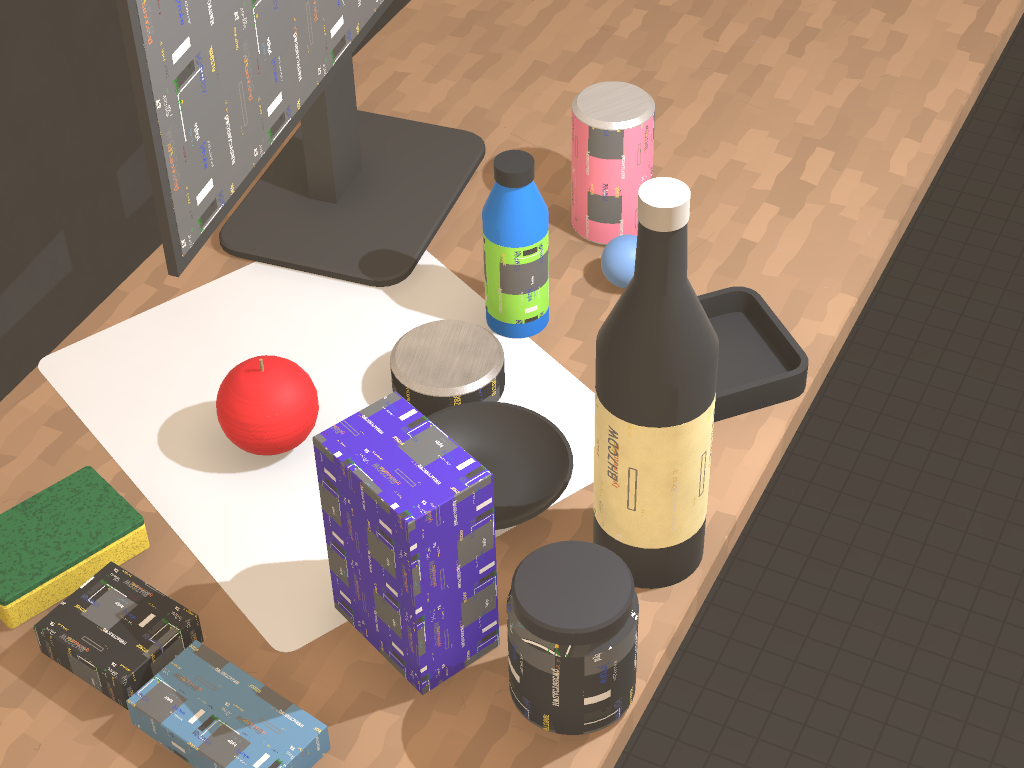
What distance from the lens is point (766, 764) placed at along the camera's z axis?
2.188m

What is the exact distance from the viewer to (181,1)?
116.1 cm

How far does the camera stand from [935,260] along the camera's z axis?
290.1 centimetres

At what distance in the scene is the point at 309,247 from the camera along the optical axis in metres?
1.472

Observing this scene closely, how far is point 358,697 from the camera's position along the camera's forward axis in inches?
45.07

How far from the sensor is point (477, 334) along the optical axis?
1.349m

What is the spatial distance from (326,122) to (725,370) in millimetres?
385

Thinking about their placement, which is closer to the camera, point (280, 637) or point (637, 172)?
point (280, 637)

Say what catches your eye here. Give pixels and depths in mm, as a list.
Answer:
- monitor [244, 108]: 1283 mm
- sponge [63, 542]: 1208 mm

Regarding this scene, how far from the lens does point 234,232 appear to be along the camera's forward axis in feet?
4.885

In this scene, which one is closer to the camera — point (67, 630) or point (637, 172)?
point (67, 630)

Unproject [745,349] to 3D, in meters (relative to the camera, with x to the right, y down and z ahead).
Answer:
(0.179, -0.026, 1.379)

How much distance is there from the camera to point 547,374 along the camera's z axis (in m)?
1.367

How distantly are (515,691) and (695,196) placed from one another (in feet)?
1.845

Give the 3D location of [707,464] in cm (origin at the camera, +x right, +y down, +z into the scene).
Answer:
(12.6, 5.2, 115.8)

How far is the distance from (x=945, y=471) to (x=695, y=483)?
1.483 metres

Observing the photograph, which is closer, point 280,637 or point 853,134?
point 280,637

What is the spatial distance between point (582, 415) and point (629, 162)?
0.223 metres
